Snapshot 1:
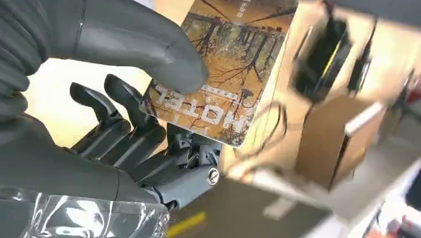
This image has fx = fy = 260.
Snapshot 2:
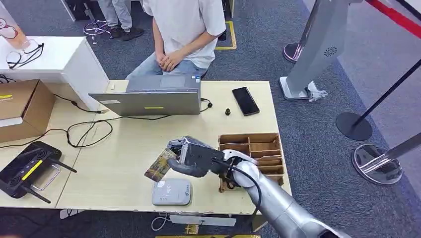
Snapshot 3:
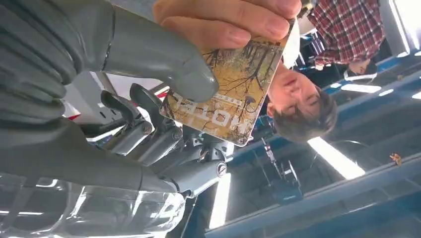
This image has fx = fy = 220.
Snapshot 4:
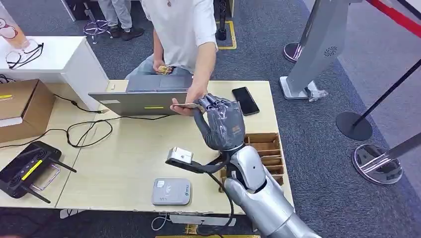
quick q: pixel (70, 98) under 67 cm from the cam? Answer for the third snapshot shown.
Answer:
No
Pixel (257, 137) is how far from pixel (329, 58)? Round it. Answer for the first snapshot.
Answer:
23 cm
